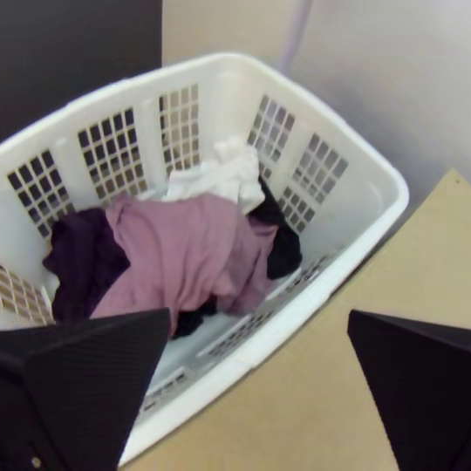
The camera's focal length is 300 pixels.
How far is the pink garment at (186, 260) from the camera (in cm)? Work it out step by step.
True size ~ 14.8 cm
Edges: (179, 311), (195, 197)
Size in pixels = sqrt((195 - 179)**2 + (311 - 197)**2) = 115 px
Depth = focal length * true size / size in pixels = 300 * 14.8 / 115 = 38.6 cm
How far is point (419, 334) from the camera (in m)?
0.07
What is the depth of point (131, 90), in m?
0.39
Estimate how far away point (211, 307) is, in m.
0.47
